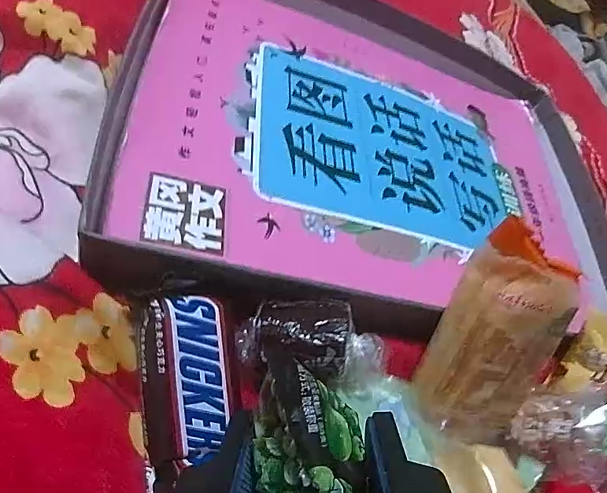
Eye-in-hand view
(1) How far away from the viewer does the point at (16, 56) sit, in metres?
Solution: 0.175 metres
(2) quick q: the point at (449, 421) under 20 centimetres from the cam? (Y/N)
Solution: Y
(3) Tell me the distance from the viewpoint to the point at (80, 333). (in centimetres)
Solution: 13.1 centimetres
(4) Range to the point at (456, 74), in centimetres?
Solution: 34.1 centimetres
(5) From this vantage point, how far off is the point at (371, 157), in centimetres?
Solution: 24.6 centimetres
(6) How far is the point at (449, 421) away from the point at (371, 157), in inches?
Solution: 5.5 inches
